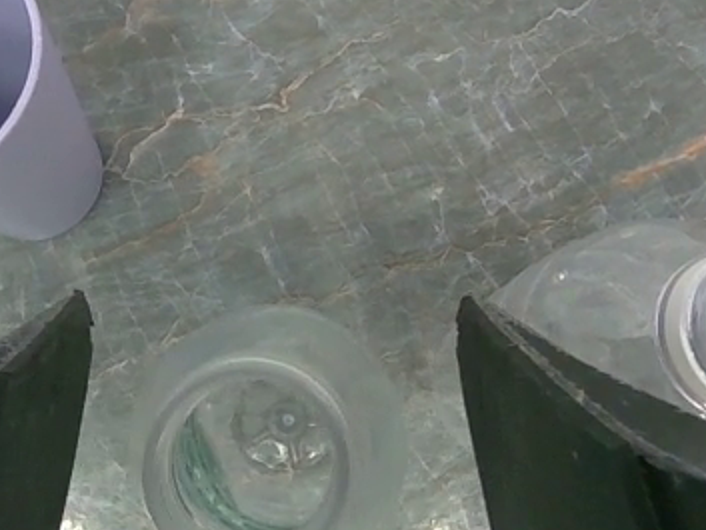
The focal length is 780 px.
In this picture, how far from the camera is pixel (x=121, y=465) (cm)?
32
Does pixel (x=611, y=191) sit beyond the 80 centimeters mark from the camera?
Nope.
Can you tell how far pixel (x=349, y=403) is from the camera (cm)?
33
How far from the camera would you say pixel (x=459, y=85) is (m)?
0.36
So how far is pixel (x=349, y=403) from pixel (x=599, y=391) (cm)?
24
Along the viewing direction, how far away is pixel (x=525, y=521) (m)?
0.11
